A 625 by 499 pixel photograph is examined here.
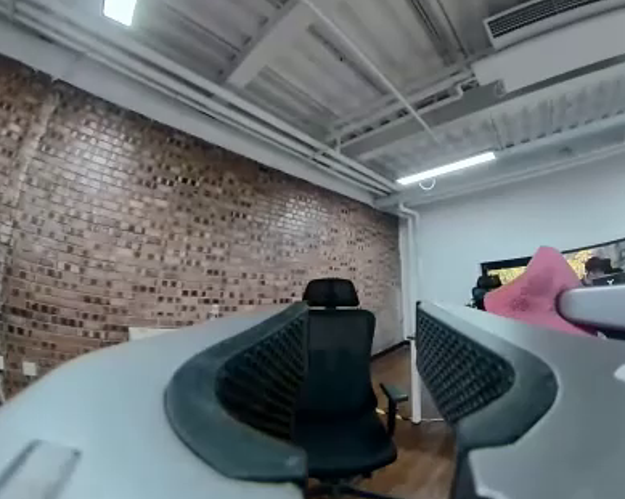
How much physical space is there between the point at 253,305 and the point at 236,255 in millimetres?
474

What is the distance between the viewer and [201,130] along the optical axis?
1960 mm

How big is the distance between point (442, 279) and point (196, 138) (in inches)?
150.20

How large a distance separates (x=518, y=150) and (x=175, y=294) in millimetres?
3939

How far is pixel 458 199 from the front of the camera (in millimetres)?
3347

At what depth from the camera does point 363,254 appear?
11.333 feet

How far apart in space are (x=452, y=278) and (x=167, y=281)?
366.7 cm

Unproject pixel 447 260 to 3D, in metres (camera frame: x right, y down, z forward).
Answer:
(2.118, 0.258, 3.531)

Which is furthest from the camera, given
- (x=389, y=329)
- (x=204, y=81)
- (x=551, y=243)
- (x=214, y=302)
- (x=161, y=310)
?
(x=389, y=329)

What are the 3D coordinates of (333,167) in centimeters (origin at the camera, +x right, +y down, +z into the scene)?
(23.0, -96.3, 274.6)

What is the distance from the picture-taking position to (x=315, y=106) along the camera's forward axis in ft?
7.20

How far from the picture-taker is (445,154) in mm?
2915

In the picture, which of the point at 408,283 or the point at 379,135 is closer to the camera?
the point at 379,135

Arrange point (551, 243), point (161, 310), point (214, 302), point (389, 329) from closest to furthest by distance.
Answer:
point (161, 310), point (214, 302), point (551, 243), point (389, 329)

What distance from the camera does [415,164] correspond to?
129.29 inches

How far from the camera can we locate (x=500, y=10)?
796 millimetres

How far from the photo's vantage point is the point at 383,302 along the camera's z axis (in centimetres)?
369.3

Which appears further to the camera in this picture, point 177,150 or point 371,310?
point 371,310

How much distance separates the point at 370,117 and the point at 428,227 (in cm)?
246.8

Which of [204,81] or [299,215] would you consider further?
[299,215]

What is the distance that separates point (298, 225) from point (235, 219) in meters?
0.73

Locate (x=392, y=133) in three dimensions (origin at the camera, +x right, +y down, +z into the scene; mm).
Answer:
(842, -1227, 2281)

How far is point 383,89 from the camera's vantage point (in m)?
1.84
